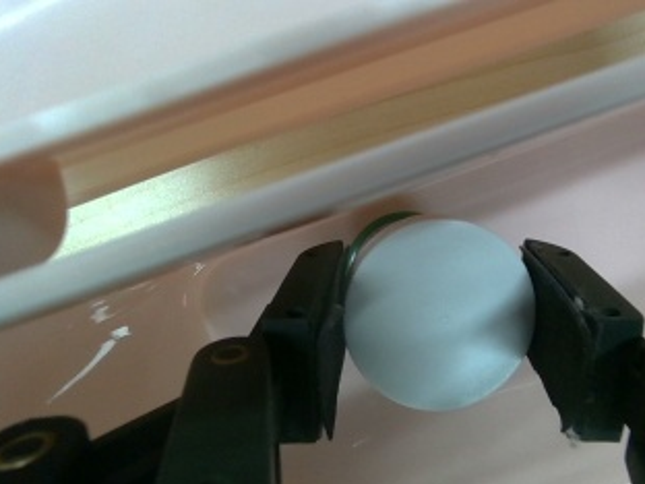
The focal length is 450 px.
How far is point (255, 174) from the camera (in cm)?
14.5
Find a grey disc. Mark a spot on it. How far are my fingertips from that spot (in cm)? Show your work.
Where the fingertips would meet: at (431, 274), depth ≈ 11.2 cm
Grey disc: at (439, 315), depth ≈ 9.1 cm
Ahead = object depth − fingertip depth = 9.1 − 11.2 = -2.1 cm
Right of the fingertips ≈ 0.0 cm
Down from the fingertips ≈ 0.7 cm
Distance = √(ahead² + right² + down²) = √((-2.1)² + 0.0² + 0.7²) = 2.2 cm
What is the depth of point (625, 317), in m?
0.073
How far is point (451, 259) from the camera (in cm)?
9.1
